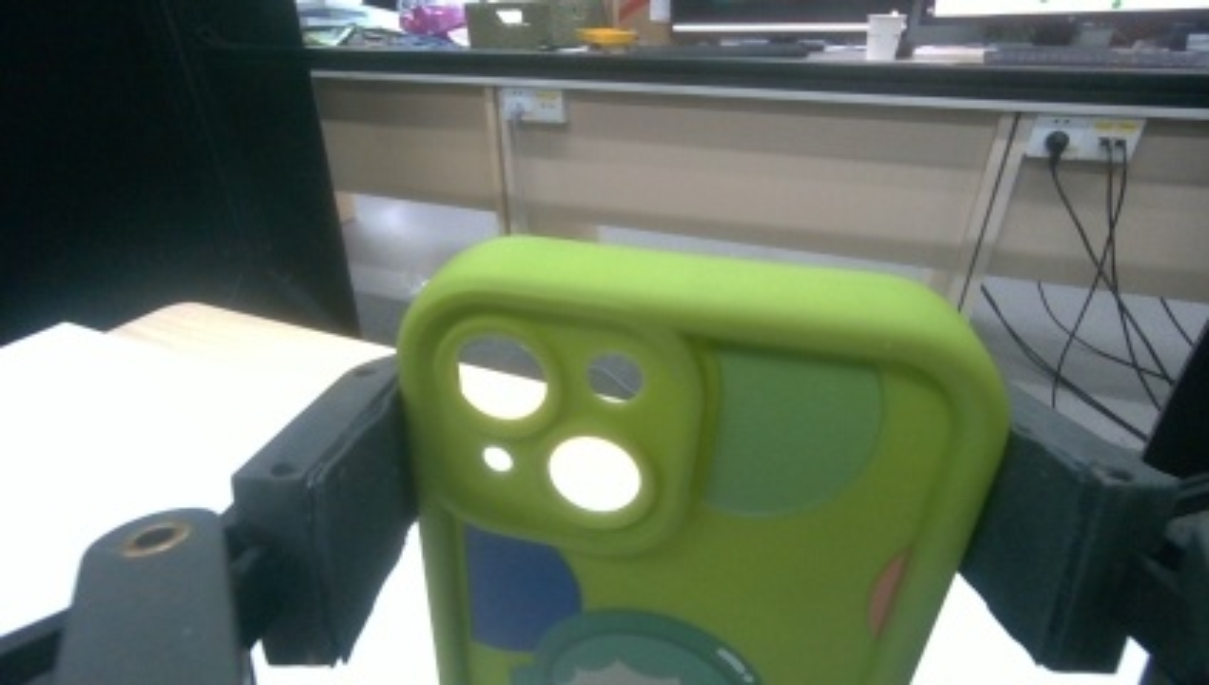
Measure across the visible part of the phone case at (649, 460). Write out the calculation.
Physical size ≈ 7.8 cm
Edge pixels: (414, 460), (996, 460)
Apparent size = 996 - 414 = 582 px
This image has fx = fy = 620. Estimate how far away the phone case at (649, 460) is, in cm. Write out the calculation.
Distance = focal length × physical size / apparent size = 620 × 7.8 / 582 = 8.3 cm
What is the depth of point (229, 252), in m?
1.46
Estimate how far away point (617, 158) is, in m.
1.62
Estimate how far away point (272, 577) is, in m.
0.07
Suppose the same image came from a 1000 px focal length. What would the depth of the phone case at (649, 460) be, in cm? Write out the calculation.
Distance = focal length × physical size / apparent size = 1000 × 7.8 / 582 = 13.4 cm
